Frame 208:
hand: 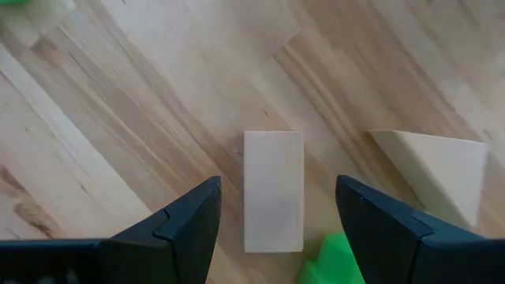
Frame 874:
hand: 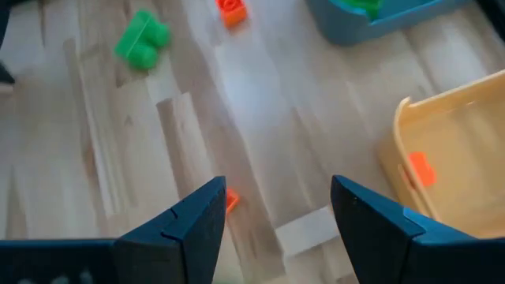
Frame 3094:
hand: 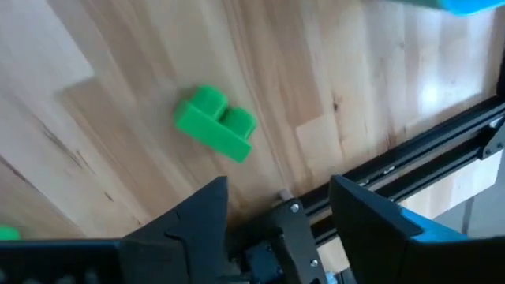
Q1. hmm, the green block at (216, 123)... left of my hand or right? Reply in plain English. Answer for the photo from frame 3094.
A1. Easy: left.

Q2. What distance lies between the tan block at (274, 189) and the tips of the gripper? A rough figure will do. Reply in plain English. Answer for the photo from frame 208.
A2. Estimated at 38 mm.

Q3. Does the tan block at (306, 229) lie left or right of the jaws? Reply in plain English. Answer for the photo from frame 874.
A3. Right, no doubt.

